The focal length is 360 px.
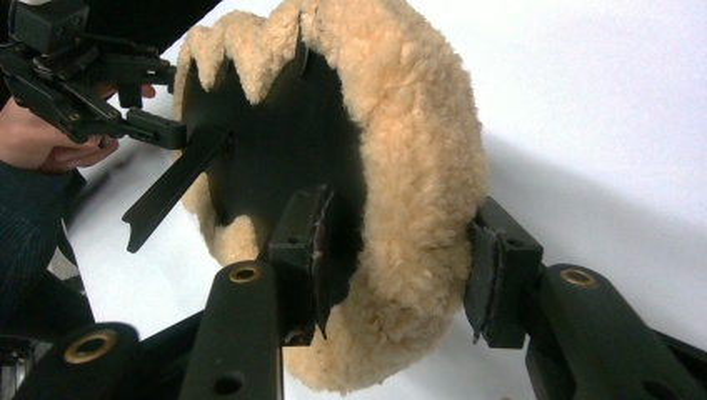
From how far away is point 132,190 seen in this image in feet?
1.123

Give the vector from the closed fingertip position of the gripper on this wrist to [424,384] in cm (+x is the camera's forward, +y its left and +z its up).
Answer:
(6.0, -2.5, -8.2)

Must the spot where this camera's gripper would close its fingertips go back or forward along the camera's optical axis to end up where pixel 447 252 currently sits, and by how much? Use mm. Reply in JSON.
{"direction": "back", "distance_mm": 29}

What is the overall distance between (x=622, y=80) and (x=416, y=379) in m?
0.205

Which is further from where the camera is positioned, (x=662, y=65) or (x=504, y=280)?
(x=662, y=65)

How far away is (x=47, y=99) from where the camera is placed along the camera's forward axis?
0.254m

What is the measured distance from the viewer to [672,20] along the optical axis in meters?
0.218

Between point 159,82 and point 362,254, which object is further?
point 159,82

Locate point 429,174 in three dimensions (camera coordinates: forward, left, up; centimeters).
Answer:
(8.0, -1.7, 0.6)

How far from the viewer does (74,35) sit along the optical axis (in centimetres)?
27.7

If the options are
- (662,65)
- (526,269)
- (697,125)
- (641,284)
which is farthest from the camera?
(662,65)

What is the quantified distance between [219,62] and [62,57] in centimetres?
16.1

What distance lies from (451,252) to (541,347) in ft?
0.085

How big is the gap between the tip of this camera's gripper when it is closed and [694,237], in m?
0.152

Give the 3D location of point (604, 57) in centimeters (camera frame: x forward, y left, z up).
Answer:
(22.3, -15.6, 8.8)

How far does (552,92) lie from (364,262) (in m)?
0.199

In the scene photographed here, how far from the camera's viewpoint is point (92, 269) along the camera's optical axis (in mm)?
307

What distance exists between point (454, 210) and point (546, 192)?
13.9 cm

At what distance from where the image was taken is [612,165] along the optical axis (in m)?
0.189

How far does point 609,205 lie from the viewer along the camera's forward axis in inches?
7.09

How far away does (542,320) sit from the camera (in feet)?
0.214

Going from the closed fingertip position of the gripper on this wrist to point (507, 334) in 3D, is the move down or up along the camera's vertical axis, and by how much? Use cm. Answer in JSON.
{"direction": "down", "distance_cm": 2.2}

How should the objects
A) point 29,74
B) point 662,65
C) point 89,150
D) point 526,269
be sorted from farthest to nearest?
1. point 89,150
2. point 29,74
3. point 662,65
4. point 526,269

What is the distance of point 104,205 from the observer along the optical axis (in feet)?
1.144

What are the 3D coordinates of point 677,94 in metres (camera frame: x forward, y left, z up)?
(0.195, -0.176, 0.057)

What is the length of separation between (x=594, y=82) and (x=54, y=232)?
46.6 cm
